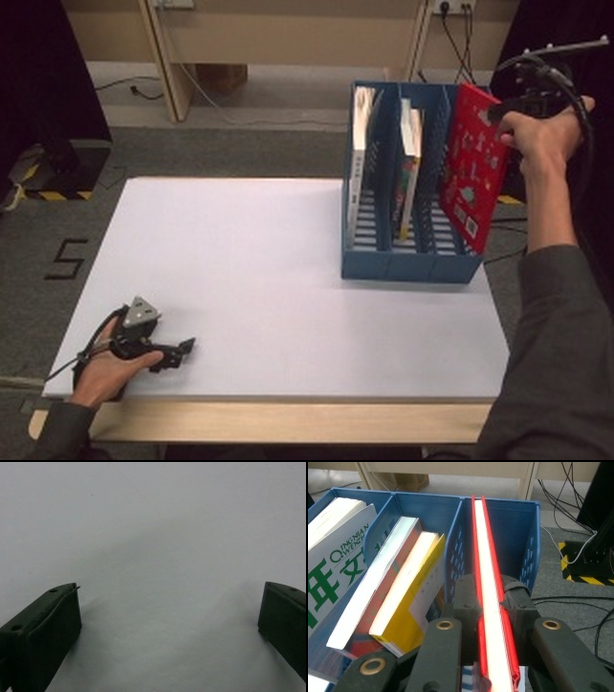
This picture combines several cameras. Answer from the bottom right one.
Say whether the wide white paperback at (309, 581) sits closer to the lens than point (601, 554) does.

Yes

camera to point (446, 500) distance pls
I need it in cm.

23.9 cm

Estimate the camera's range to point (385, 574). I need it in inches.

8.3 in

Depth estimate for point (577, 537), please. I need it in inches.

58.6 in

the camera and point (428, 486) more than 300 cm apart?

No

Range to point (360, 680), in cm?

5.2 cm

